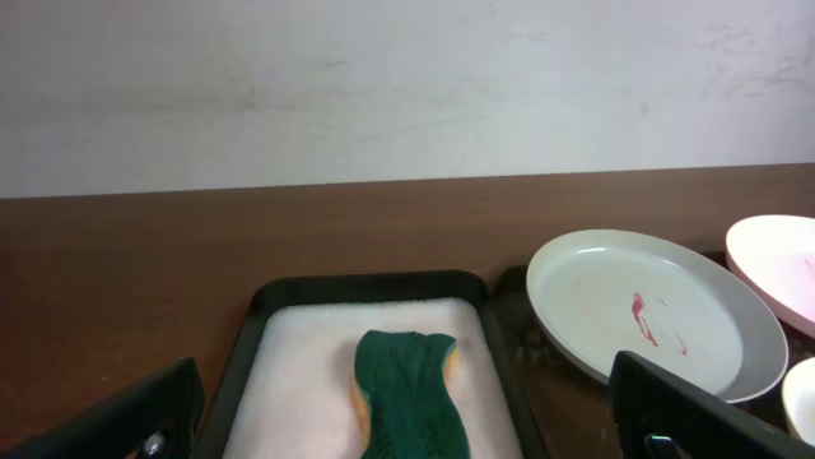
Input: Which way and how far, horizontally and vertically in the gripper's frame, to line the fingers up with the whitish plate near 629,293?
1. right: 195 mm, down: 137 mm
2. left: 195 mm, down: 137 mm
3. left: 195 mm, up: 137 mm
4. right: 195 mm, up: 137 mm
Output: 1
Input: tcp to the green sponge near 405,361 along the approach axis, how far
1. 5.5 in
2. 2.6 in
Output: 1
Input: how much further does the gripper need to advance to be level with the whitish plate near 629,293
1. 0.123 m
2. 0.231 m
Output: 2
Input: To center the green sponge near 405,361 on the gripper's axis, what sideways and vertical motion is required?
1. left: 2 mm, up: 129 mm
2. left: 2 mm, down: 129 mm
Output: 2
